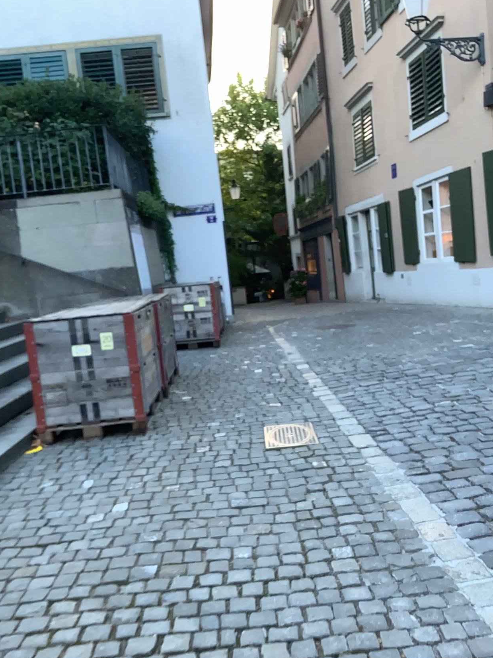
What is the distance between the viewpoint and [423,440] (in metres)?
4.01

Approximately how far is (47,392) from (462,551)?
10.8 feet

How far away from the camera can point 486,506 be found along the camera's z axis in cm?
294

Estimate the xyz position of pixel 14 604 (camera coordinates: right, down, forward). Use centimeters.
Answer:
(-92, 109, 254)

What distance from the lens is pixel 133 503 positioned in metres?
3.47

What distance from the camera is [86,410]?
15.9 ft

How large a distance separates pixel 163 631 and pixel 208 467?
171cm

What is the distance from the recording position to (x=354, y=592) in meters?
2.39

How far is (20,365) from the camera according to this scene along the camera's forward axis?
493 centimetres

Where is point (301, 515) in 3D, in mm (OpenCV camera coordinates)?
(267, 914, 3133)

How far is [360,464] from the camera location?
3755 mm

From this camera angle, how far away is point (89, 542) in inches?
120

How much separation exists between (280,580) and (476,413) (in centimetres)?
236

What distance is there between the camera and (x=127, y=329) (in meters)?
4.86

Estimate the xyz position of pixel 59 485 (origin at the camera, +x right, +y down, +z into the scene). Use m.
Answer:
(-1.13, 0.94, 3.87)
